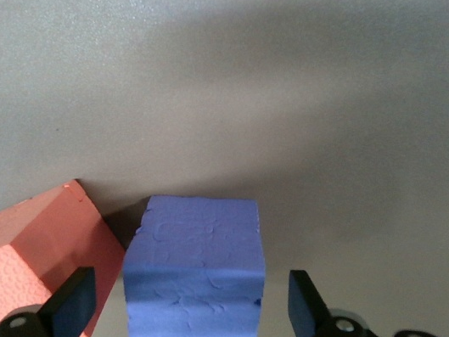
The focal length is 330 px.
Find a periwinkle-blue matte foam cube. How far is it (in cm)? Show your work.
Position in the image: (194, 265)
Edge pixels: (124, 276), (263, 282)
Size in the image = √((263 - 124)² + (282 - 276)²) = 139 px
True size ≈ 5.9 cm
Depth = focal length · true size / size in the image = 330 · 5.9 / 139 = 14.0 cm
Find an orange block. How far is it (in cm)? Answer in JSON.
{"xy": [15, 261], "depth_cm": 13.3}
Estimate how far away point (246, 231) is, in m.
0.161
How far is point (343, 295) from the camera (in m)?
0.212
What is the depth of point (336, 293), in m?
0.212
